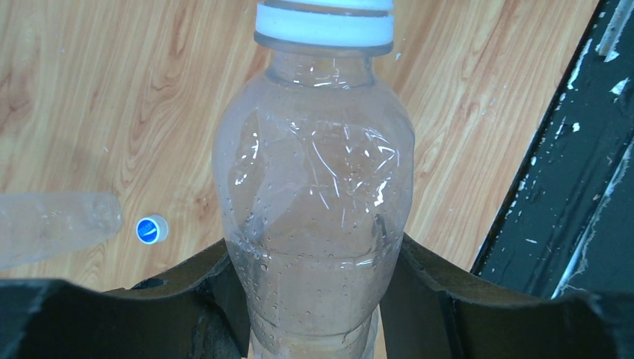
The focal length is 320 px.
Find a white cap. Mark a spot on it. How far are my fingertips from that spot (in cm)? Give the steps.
Where the fingertips would meet: at (319, 220), depth: about 14.9 cm
White cap: at (152, 228), depth: about 34.5 cm
Ahead = object depth - fingertip depth = 34.5 - 14.9 = 19.6 cm
Right of the fingertips: about -18.1 cm
Down from the fingertips: about 3.2 cm
Total distance = sqrt(ahead^2 + right^2 + down^2) = sqrt(19.6^2 + (-18.1)^2 + 3.2^2) = 26.9 cm
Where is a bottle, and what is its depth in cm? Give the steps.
Position in the image: (54, 224)
Opposite edges: (60, 192), (61, 253)
Size in pixels = sqrt((61 - 60)^2 + (253 - 192)^2) = 61 px
Real size: about 5.8 cm
Distance from the camera = focal length * real size / size in pixels = 320 * 5.8 / 61 = 30.4 cm
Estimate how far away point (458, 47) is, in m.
0.29
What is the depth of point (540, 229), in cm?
28.4
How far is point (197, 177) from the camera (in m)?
0.35
